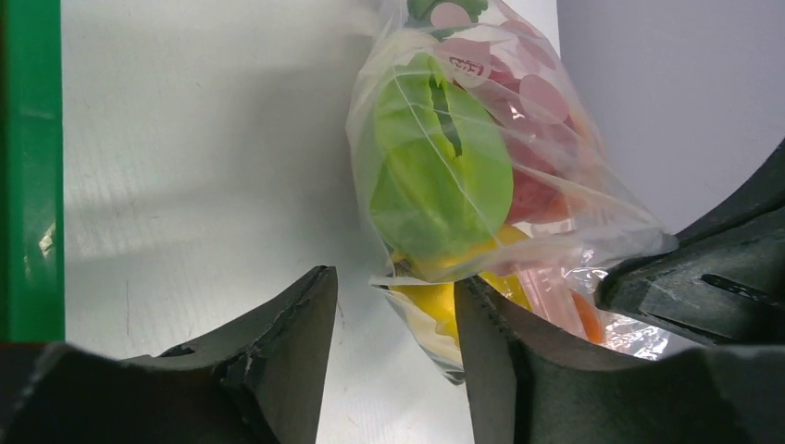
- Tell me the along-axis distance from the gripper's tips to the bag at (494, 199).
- 2.1 cm
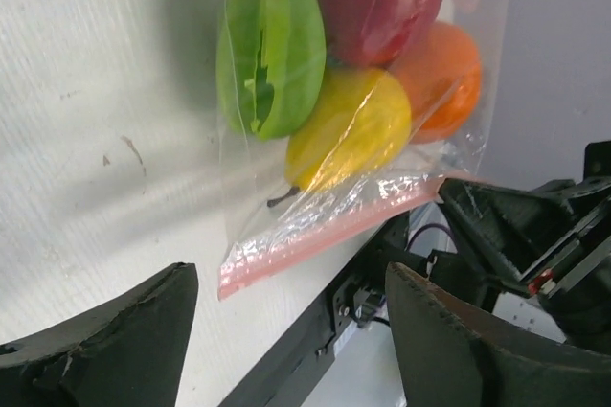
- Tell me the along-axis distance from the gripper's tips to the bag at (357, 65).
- 12.8 cm
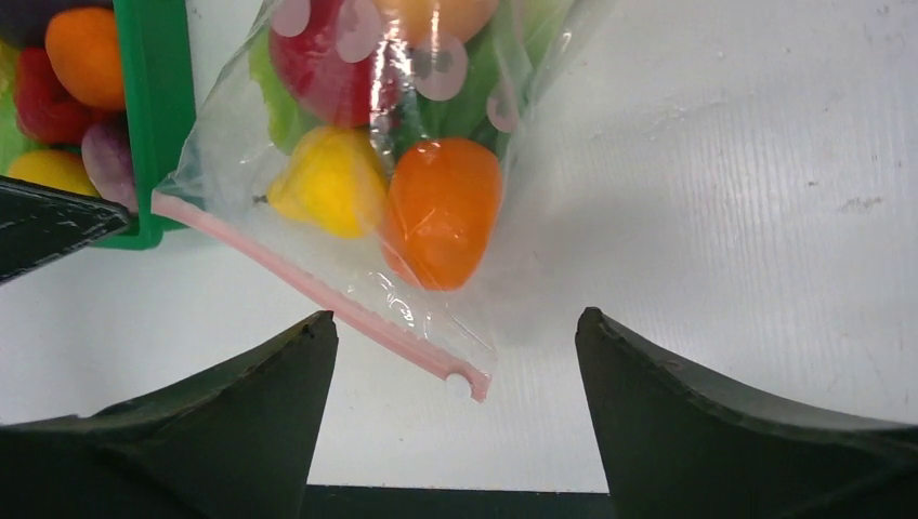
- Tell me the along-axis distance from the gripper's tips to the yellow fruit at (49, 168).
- 22.9 cm
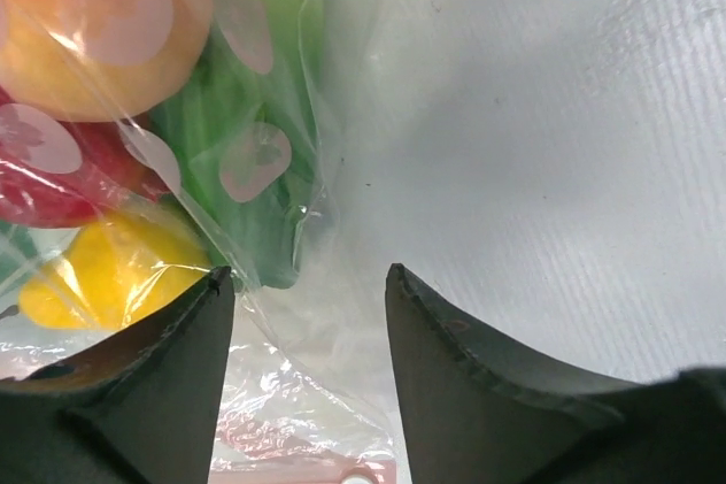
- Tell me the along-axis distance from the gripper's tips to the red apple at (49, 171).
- 3.3 cm
